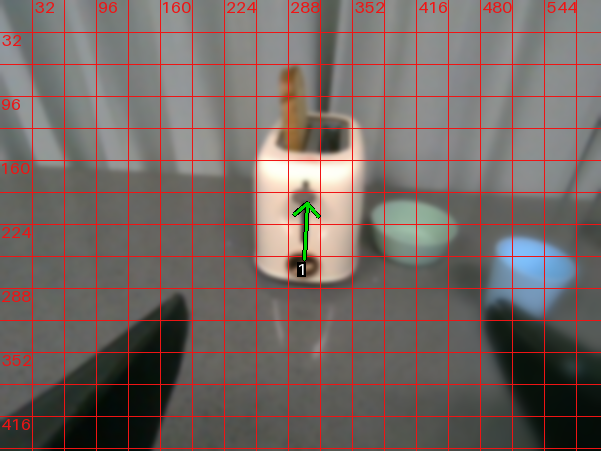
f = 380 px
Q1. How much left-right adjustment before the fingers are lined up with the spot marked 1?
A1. left: 0.1cm

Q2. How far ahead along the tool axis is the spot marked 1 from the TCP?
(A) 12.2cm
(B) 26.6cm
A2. B

